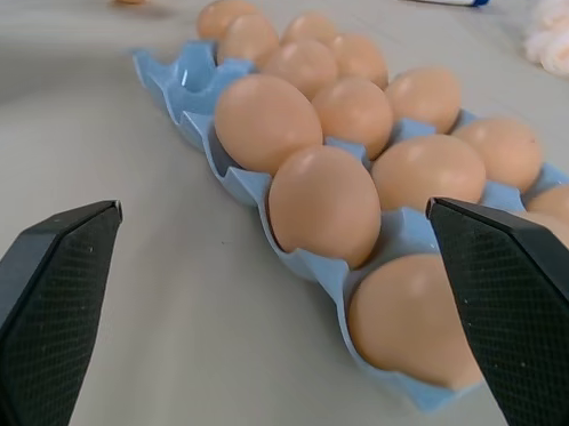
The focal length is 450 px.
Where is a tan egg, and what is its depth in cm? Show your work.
Pixel: (424, 94)
Opposite edges: (389, 83), (459, 106)
Size in pixels = √((459 − 389)² + (106 − 83)²) = 74 px
True size ≈ 3.9 cm
Distance = focal length × true size / size in pixels = 450 × 3.9 / 74 = 23.7 cm
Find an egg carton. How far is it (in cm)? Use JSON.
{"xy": [190, 102], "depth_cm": 24.6}
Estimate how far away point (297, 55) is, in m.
0.248
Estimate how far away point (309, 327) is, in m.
0.166
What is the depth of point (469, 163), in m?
0.185
